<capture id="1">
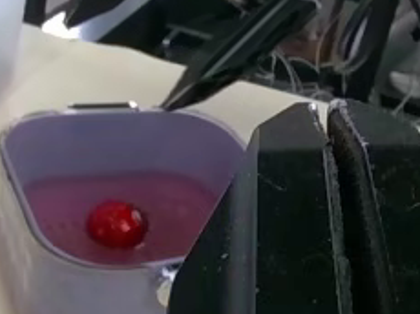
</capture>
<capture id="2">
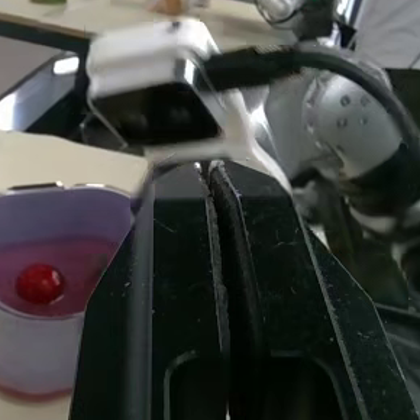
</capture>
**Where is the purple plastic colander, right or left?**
left

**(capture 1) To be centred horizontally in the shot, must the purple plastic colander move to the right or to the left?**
right

